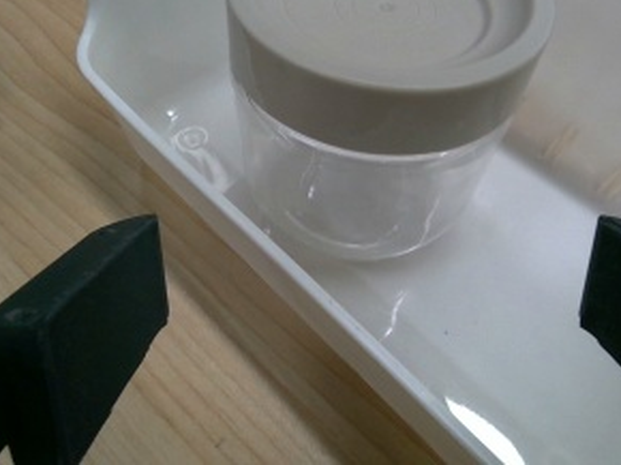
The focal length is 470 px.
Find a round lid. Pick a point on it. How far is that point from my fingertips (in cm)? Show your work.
Where the fingertips would meet: pixel (367, 243), depth ≈ 11.2 cm
Round lid: pixel (390, 39), depth ≈ 10.8 cm
Ahead = object depth - fingertip depth = 10.8 - 11.2 = -0.4 cm
Right of the fingertips ≈ 0.5 cm
Down from the fingertips ≈ -4.8 cm
Distance = √(ahead² + right² + down²) = √((-0.4)² + 0.5² + (-4.8)²) = 4.8 cm
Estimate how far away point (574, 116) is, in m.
0.182
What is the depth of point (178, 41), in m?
0.188
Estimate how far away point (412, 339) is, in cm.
15.3
